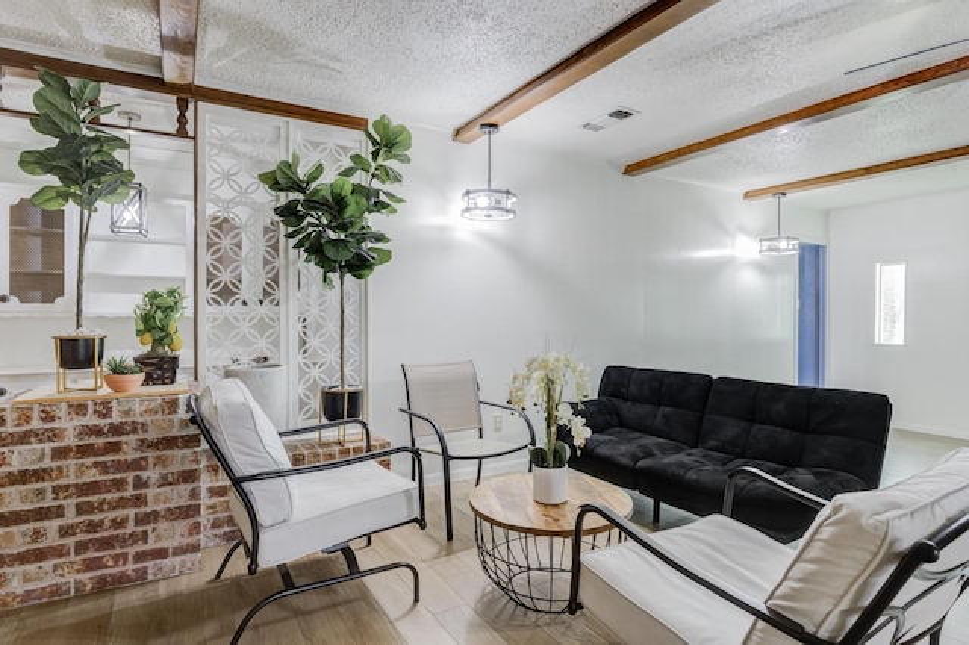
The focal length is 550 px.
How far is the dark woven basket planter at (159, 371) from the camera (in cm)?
273.4
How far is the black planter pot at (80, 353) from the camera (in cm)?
244.3
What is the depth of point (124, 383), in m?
2.467
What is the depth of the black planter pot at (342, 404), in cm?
324.0
